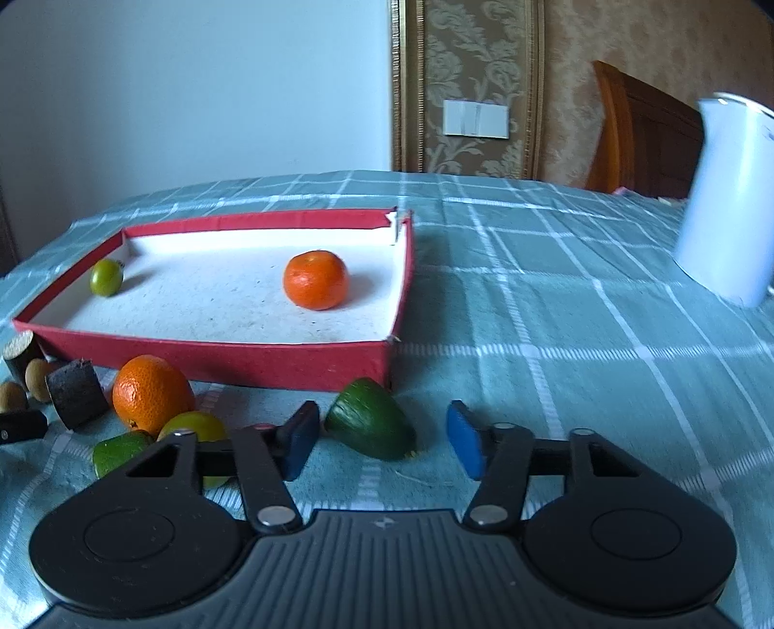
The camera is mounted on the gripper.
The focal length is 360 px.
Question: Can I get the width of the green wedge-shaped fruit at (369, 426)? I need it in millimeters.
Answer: 28 mm.

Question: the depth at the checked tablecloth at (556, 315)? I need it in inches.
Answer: 9 in.

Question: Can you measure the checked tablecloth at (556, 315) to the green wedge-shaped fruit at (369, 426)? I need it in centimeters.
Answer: 17 cm.

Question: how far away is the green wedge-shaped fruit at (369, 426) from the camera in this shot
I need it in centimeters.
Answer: 14 cm.

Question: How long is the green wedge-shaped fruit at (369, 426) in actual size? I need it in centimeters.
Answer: 4 cm.

